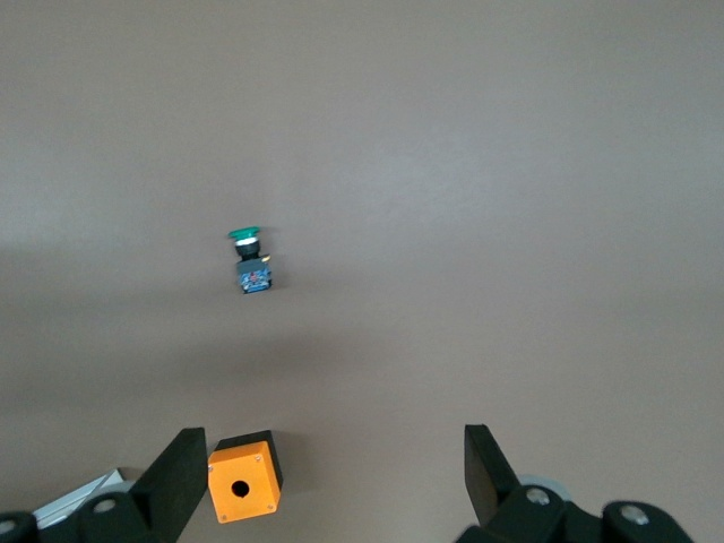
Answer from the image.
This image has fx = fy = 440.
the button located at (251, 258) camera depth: 534 mm
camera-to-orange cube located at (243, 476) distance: 521 mm
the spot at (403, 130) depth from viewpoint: 543 mm
